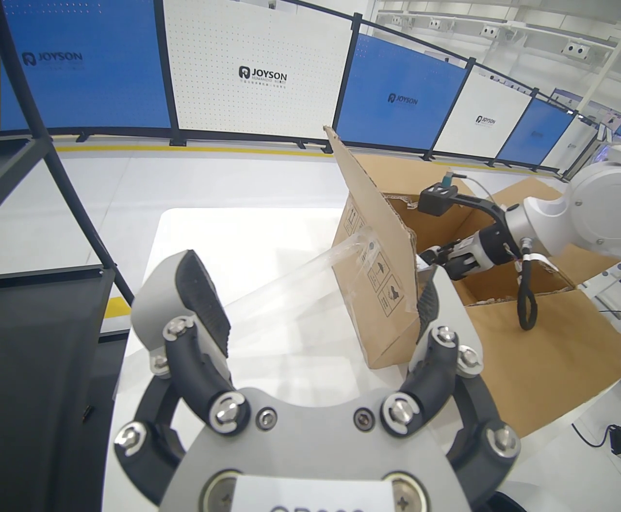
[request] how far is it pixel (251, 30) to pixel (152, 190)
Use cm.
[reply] 139
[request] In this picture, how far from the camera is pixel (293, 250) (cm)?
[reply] 49
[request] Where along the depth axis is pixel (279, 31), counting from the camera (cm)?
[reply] 167
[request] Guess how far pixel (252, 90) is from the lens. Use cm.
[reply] 193
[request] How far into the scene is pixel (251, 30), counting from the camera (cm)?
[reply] 162
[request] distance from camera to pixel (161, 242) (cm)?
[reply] 44
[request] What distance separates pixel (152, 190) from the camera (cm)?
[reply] 155
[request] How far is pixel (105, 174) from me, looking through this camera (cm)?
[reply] 158
